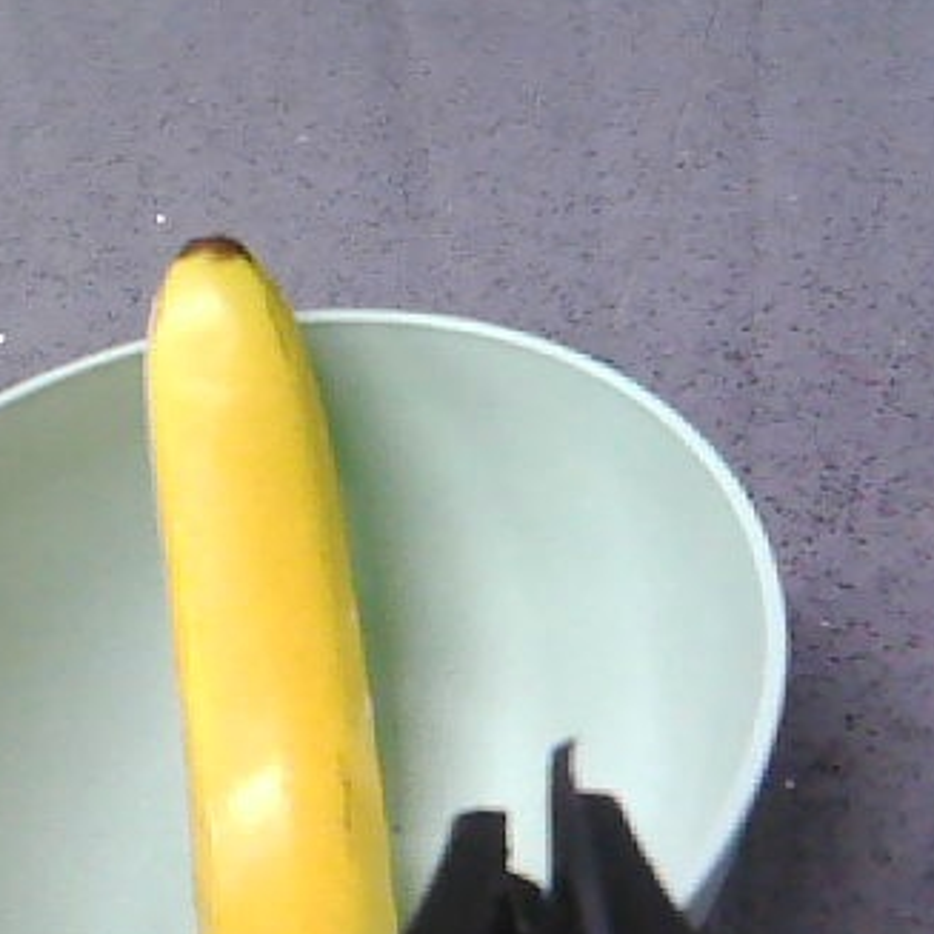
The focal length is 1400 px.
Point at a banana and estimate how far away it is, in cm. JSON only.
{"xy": [284, 781], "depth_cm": 28.0}
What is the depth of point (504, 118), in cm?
57.8
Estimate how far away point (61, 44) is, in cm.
66.3
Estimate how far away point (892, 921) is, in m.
0.306
